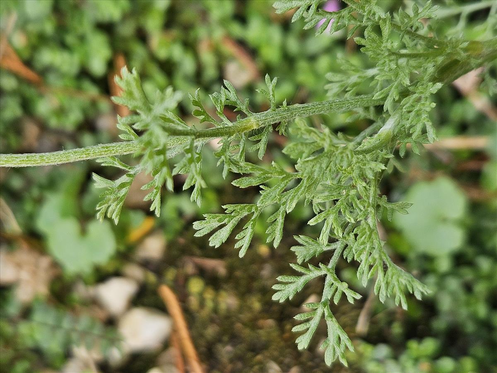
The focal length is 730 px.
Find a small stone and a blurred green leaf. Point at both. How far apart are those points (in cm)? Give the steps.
Small stone: at (144, 329), depth ≈ 23.6 cm
Blurred green leaf: at (434, 216), depth ≈ 25.3 cm
Difference across the image ≈ 10.5 cm
Depth difference = 25.3 − 23.6 = 1.7 cm
Total distance = √(difference across the image² + depth difference²) = √(10.5² + 1.7²) = 10.6 cm
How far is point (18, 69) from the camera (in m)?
0.264
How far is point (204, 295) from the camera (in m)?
0.240
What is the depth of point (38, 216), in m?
0.258
